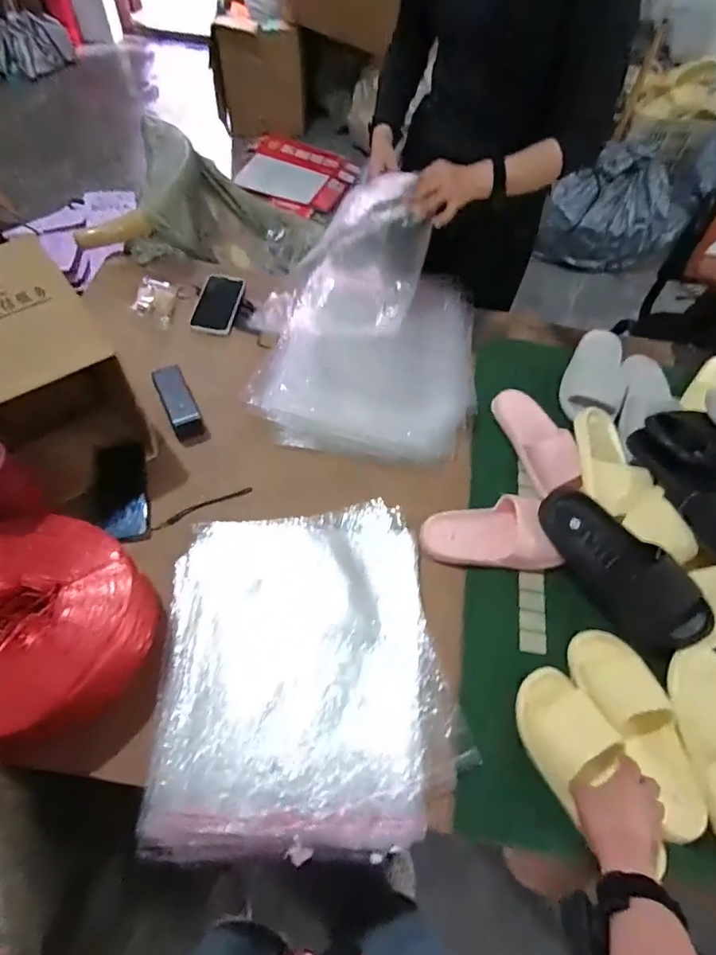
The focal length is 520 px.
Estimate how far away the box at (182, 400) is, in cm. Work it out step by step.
Opposite edges: (163, 367), (195, 442)
True span parallel to the image plane: about 14.0 cm
Apparent span = sqrt((195 - 163)^2 + (442 - 367)^2) = 82 px
Depth = focal length * true span / apparent span = 520 * 14.0 / 82 = 88.8 cm
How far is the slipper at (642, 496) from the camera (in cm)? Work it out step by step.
Opposite edges: (576, 415), (684, 565)
True span parallel to the image plane: about 30.9 cm
Apparent span = sqrt((684 - 576)^2 + (565 - 415)^2) = 185 px
Depth = focal length * true span / apparent span = 520 * 30.9 / 185 = 86.9 cm
